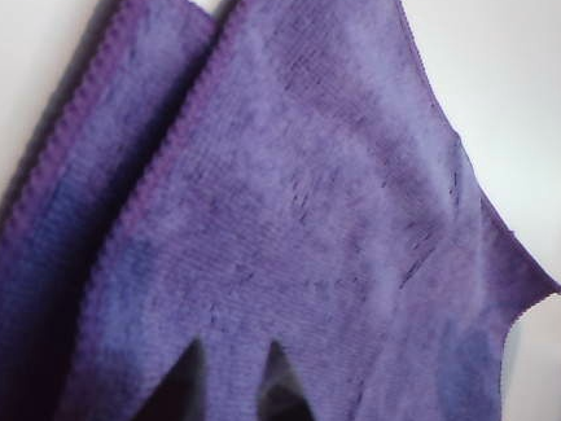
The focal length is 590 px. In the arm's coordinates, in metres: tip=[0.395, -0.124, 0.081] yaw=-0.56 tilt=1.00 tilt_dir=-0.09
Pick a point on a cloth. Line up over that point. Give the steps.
Cloth: at (306, 216)
Spot straight below the gripper: (107, 309)
Offset right in the picture ≈ 0.069 m
Offset up in the picture ≈ 0.004 m
Picture right, in the arm's axes = (cos(yaw), sin(yaw)) = (cos(-0.56), sin(-0.56)) = (0.847, -0.531)
Picture up, in the arm's axes = (-sin(yaw), cos(yaw)) = (0.531, 0.847)
Move = offset right · picture right + offset up · picture up = 0.069 · (0.847, -0.531) + 0.004 · (0.531, 0.847) = (0.061, -0.033) m
New position = tip + move = (0.395, -0.124) + (0.061, -0.033) = (0.456, -0.157) m
Distance to move = √(0.061² + (-0.033)²) = 0.069 m
Lined up already (within 0.02 m)? 0.069 ≥ 0.02, so no
